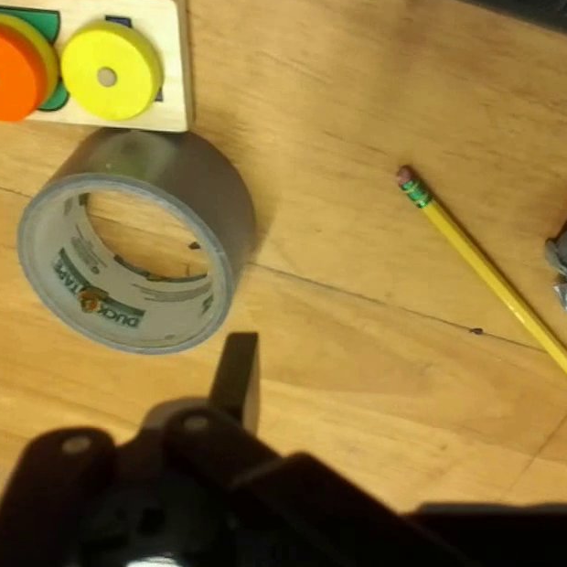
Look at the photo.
Pushing the grey tape roll rightward: does that bring it nearer the image centre?
Answer: yes
Would it be wrong to say the grey tape roll is in the left half of the picture?
Answer: no
